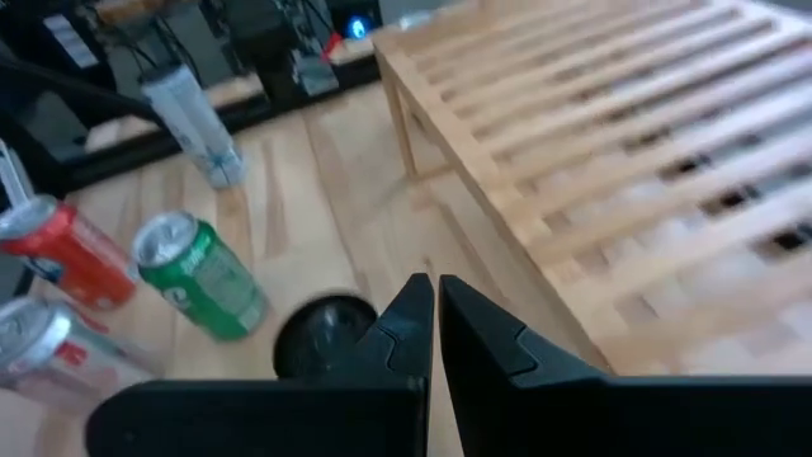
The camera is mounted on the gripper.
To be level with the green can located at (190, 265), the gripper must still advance 18.6 cm.
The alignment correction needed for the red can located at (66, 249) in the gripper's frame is 32.9 cm to the left and 10.1 cm down.
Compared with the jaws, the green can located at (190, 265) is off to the left.
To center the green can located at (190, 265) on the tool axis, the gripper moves 17.4 cm to the left and 8.4 cm down.
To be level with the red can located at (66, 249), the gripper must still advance 25.4 cm.
